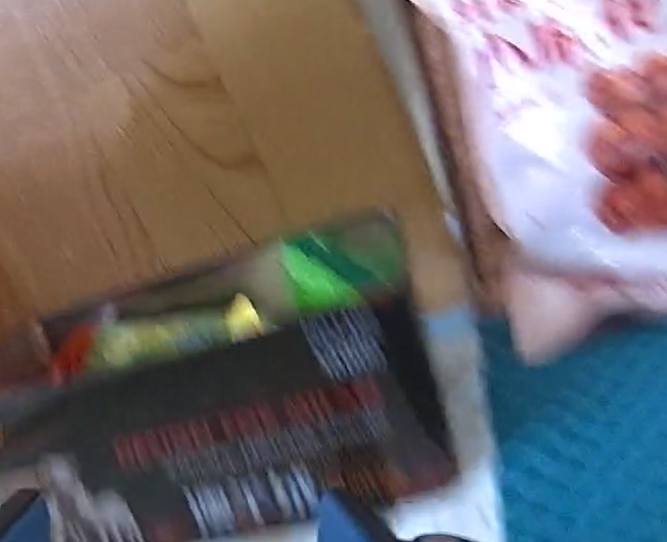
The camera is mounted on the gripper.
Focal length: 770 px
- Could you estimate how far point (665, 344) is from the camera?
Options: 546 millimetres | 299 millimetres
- 299 millimetres
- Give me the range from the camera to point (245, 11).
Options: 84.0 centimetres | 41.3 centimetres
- 41.3 centimetres
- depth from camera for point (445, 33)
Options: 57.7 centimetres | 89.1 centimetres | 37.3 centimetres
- 37.3 centimetres
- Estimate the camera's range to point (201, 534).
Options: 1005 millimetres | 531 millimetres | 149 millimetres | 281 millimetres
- 281 millimetres
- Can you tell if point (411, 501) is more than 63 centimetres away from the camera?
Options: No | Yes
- No
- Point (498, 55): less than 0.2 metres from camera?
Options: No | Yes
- No
